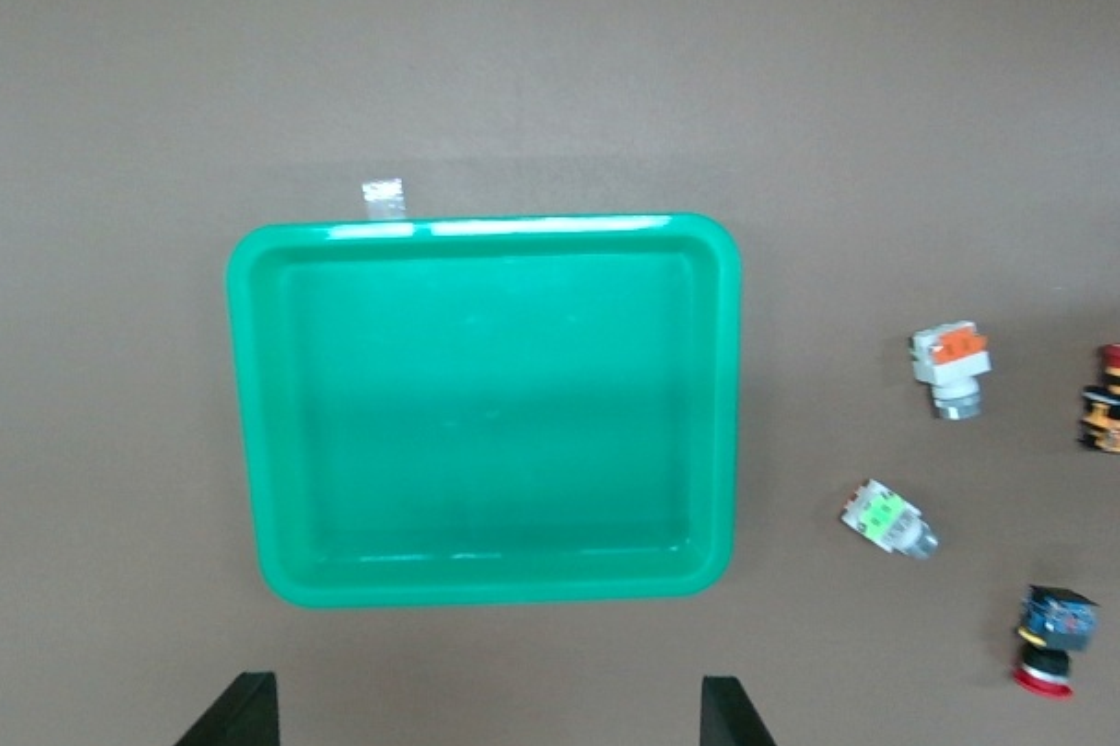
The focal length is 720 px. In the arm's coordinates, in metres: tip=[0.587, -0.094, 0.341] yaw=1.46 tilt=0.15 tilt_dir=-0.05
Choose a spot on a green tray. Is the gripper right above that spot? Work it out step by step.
Green tray: at (485, 582)
Going straight down, the gripper lands at: (516, 392)
Gap right in the picture ~ -0.025 m
Gap up in the picture ~ -0.133 m
Picture right, in the arm's axes = (cos(yaw), sin(yaw)) = (cos(1.46), sin(1.46)) = (0.111, 0.994)
Picture up, in the arm's axes = (-sin(yaw), cos(yaw)) = (-0.994, 0.111)
Move = gap right * picture right + gap up * picture up = -0.025 * (0.111, 0.994) + (-0.133) * (-0.994, 0.111) = (0.129, -0.040) m
Target = tip + move = (0.587, -0.094) + (0.129, -0.040) = (0.716, -0.134) m
Length of the move = sqrt(0.129**2 + (-0.040)**2) = 0.135 m
Lined up (within 0.02 m)? 0.135 >= 0.02, so no
